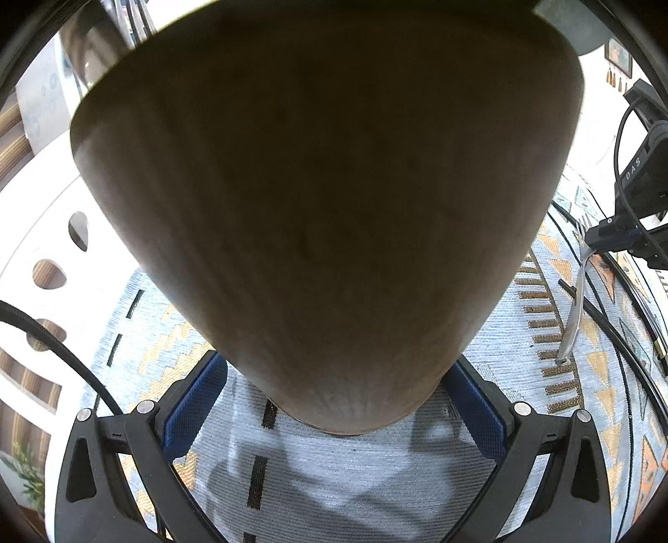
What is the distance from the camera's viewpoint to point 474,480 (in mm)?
101

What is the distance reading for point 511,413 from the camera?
0.267ft

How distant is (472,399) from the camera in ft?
0.331

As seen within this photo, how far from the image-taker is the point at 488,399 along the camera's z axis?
0.300ft
